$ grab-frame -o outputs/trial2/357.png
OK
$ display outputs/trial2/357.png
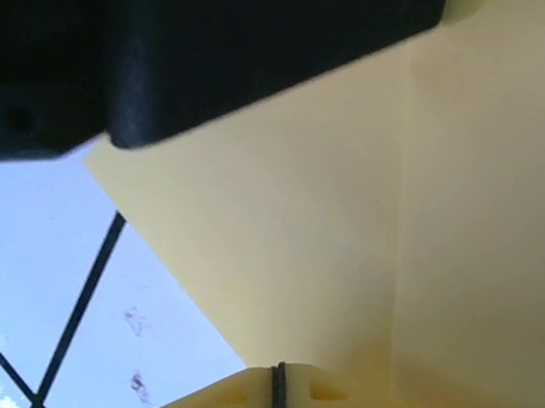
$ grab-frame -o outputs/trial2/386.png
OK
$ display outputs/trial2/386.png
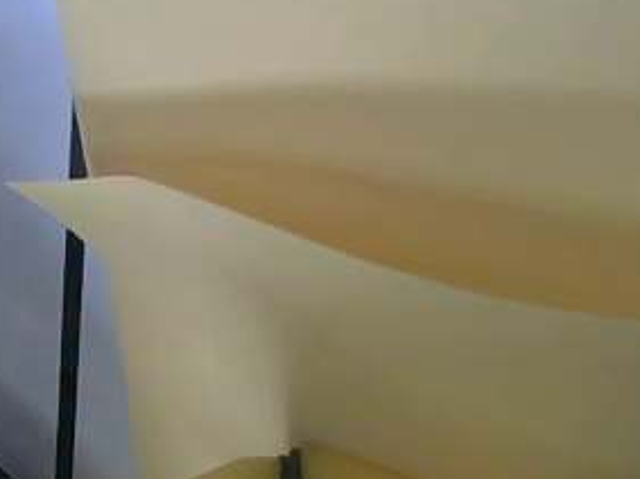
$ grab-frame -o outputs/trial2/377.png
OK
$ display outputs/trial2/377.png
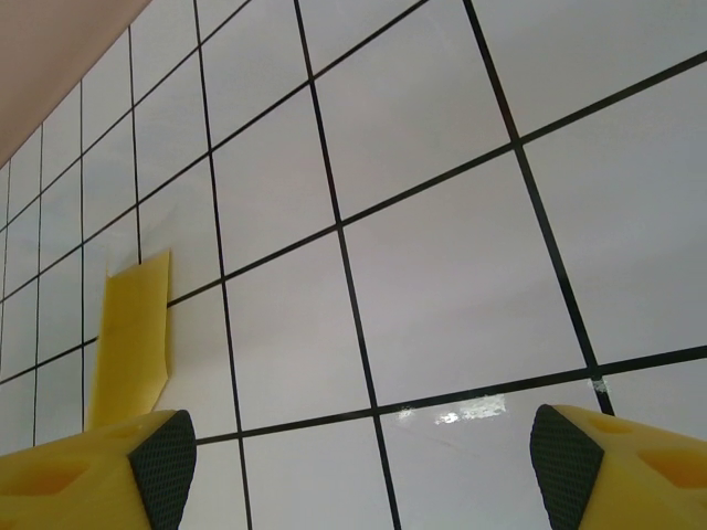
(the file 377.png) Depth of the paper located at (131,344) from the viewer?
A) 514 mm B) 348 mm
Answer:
B)
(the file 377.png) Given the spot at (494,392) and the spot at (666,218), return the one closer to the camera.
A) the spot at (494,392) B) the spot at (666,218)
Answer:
B)
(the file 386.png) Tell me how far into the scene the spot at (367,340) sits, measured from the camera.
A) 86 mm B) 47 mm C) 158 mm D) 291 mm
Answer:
A)
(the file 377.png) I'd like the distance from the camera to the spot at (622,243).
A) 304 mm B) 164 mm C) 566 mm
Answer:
B)
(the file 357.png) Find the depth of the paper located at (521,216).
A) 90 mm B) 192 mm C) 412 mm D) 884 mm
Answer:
A)
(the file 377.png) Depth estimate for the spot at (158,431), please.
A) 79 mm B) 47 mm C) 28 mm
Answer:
A)
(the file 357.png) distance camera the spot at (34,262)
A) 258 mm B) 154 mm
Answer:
B)
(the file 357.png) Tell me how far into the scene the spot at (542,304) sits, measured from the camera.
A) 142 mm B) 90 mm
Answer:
B)
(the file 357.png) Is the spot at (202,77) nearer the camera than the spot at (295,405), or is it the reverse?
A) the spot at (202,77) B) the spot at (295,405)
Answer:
A)
